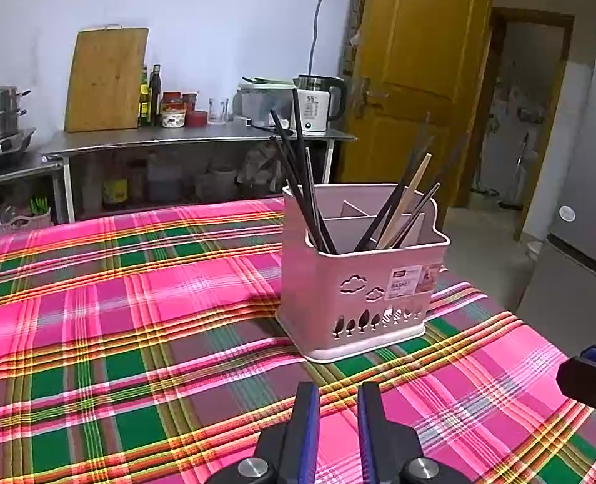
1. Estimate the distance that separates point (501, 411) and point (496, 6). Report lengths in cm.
367.3
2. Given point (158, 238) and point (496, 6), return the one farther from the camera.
point (496, 6)
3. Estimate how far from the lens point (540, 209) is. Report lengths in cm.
268.8
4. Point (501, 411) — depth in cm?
29.2
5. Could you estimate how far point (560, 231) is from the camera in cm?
102.2
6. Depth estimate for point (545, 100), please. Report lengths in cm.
300.7
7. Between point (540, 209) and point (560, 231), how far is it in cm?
202.9
